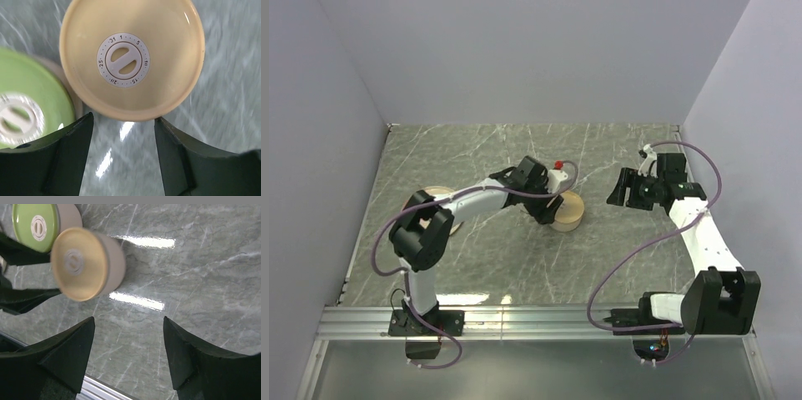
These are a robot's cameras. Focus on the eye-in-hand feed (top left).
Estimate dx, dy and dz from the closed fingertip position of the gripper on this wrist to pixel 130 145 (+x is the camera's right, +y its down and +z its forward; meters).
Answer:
(0.007, 0.045, 0.068)

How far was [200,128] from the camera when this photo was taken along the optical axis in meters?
0.230

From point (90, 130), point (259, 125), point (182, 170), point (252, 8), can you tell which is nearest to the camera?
point (182, 170)

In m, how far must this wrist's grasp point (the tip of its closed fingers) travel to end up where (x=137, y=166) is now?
0.110

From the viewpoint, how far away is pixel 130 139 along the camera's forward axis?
0.215 m

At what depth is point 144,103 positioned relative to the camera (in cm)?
12.6

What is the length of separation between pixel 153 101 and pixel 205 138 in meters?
0.153

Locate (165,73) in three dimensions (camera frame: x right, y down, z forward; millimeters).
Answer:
(28, -20, 125)

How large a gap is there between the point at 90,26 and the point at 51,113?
73mm

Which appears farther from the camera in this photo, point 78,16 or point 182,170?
point 78,16

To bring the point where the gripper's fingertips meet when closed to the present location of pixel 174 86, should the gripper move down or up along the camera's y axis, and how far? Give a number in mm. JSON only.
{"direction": "up", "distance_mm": 28}

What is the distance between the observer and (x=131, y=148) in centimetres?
21.8

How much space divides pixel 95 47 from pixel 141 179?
0.197 meters

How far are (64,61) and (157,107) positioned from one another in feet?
0.255

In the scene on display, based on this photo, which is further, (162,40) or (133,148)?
(133,148)

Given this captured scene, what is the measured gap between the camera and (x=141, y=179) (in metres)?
0.230

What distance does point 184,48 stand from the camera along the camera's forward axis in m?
0.125

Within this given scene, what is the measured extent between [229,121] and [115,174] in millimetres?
183

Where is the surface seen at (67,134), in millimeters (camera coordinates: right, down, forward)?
(-37, 21, 94)

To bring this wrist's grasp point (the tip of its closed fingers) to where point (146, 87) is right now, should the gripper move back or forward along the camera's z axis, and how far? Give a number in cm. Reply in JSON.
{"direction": "back", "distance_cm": 2.4}

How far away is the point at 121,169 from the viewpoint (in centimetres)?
22.1

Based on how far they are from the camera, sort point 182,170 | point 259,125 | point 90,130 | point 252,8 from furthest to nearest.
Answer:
point 259,125 → point 252,8 → point 90,130 → point 182,170

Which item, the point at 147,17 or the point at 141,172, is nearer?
the point at 147,17

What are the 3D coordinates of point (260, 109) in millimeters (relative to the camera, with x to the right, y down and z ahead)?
(199, 16, 241)

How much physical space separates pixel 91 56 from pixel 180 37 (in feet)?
0.228

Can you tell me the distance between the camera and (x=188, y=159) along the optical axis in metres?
0.065

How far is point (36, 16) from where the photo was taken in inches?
6.74
